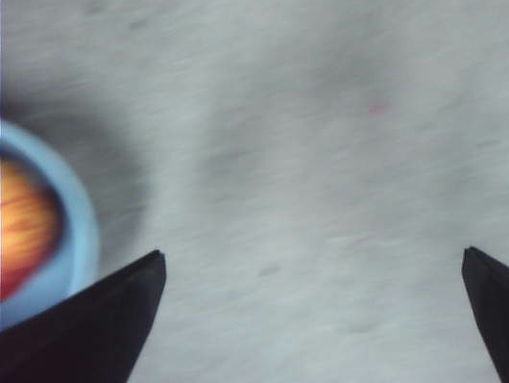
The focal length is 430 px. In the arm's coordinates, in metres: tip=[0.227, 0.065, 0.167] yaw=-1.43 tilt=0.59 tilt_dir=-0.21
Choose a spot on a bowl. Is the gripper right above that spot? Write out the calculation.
Bowl: at (71, 268)
Spot straight below the gripper: (257, 248)
Gap right in the image ≈ -0.095 m
Gap up in the image ≈ -0.010 m
Image right, in the arm's axes = (cos(yaw), sin(yaw)) = (cos(-1.43), sin(-1.43)) = (0.140, -0.990)
Image up, in the arm's axes = (-sin(yaw), cos(yaw)) = (0.990, 0.140)
Move = gap right × image right + gap up × image up = -0.095 × (0.140, -0.990) + (-0.010) × (0.990, 0.140) = (-0.023, 0.093) m
Target = tip + move = (0.227, 0.065) + (-0.023, 0.093) = (0.204, 0.158) m
Distance to move = √((-0.023)² + 0.093²) = 0.096 m
Lined up (within 0.02 m)? 0.096 ≥ 0.02, so no
